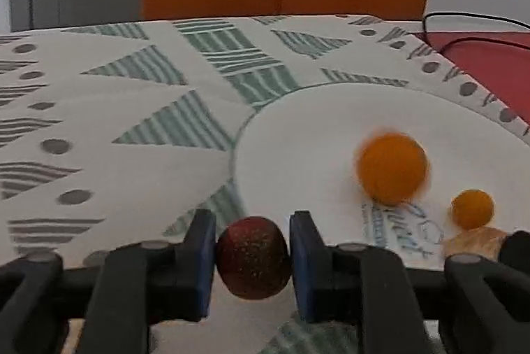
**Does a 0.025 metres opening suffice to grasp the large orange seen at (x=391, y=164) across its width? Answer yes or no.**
no

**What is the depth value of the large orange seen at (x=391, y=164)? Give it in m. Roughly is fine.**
0.28

